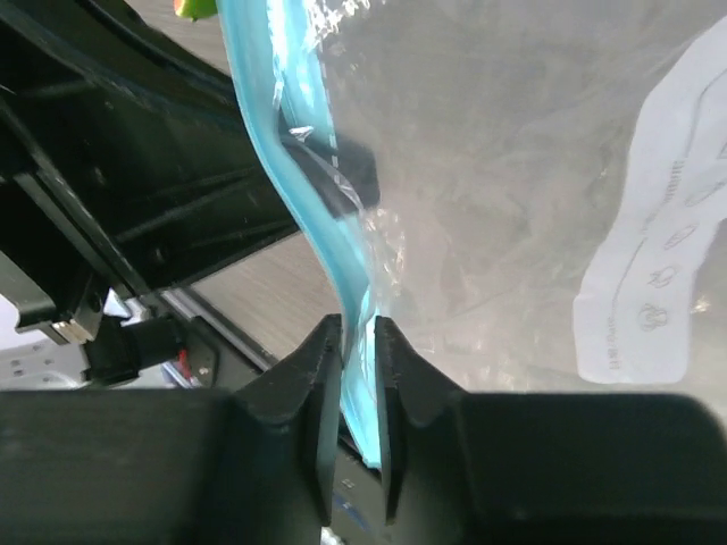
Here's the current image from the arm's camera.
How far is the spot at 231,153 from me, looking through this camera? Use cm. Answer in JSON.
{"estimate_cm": 12.5}
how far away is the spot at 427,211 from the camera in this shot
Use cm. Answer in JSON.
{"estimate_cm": 31.9}
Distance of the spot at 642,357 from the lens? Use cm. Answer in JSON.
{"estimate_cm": 24.5}
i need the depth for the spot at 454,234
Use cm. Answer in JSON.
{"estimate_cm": 30.8}
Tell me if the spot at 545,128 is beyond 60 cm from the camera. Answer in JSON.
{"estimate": false}
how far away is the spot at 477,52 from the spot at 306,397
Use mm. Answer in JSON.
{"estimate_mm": 265}
